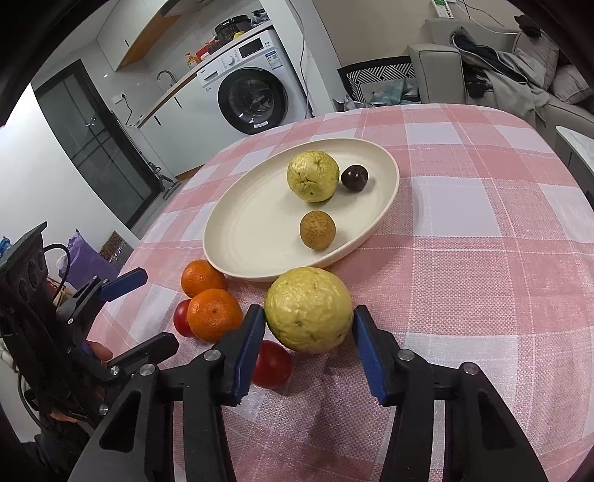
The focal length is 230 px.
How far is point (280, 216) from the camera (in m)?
0.22
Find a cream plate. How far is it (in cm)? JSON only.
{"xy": [260, 237], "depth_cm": 21.4}
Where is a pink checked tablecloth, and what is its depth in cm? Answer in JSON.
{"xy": [482, 260], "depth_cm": 12.0}
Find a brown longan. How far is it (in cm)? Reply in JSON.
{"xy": [317, 229], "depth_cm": 15.9}
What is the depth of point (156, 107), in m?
1.33
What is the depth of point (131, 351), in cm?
10.0
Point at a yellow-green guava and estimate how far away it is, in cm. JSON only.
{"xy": [308, 309], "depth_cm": 9.9}
